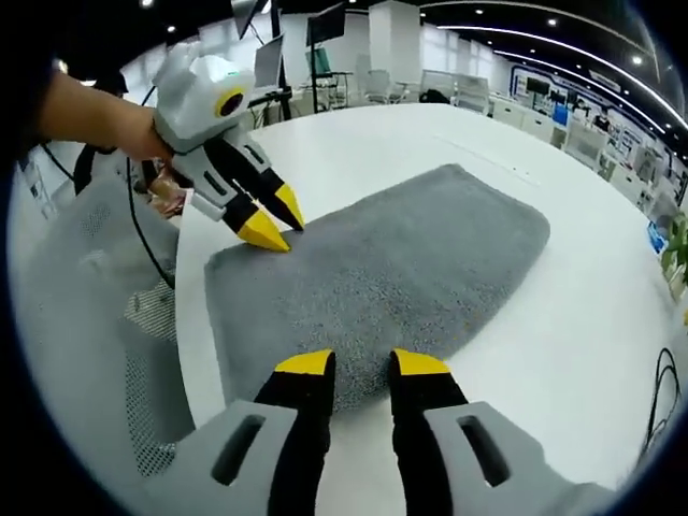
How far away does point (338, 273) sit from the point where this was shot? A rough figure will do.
About 18 centimeters
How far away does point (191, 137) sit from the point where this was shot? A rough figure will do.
About 13 centimeters
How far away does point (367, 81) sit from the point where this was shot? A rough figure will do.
About 279 centimeters
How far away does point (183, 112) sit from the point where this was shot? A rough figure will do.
About 10 centimeters
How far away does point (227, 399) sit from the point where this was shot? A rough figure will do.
About 12 centimeters
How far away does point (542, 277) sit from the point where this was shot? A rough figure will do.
About 18 centimeters
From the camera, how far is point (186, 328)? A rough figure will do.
About 16 centimeters
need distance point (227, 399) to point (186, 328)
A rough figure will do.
About 9 centimeters
